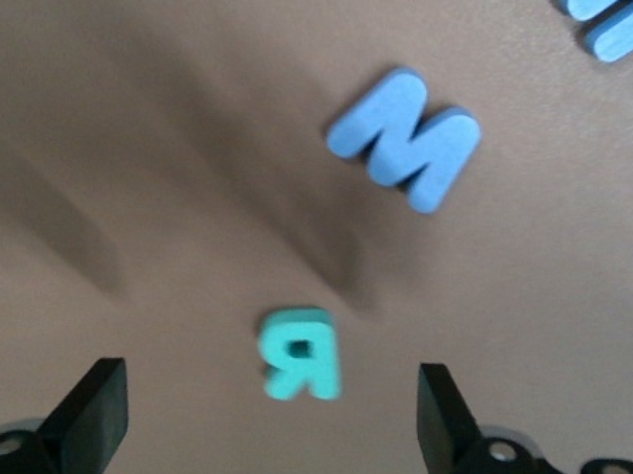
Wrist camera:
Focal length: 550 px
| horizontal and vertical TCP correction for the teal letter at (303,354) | 1 cm to the right; 0 cm up |
